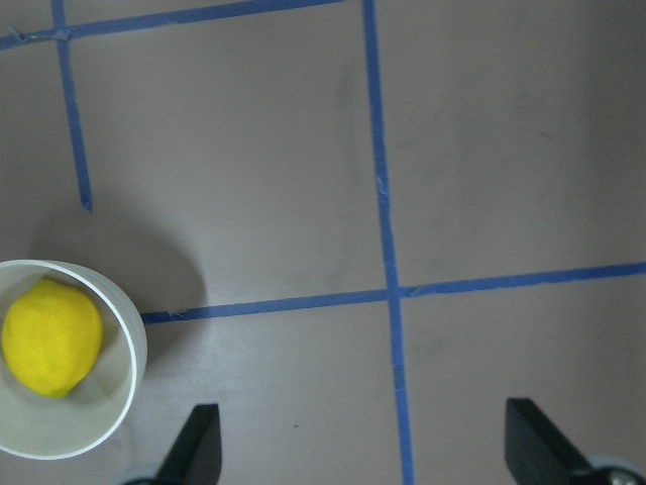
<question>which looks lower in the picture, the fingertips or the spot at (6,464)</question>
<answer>The spot at (6,464)</answer>
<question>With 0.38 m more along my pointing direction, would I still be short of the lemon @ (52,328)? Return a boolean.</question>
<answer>False</answer>
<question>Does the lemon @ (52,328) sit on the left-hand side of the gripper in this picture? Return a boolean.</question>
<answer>True</answer>
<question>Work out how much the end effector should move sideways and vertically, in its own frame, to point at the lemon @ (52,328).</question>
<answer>0.217 m to the left / 0.029 m down</answer>
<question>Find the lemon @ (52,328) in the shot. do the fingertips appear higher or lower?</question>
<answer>Lower</answer>
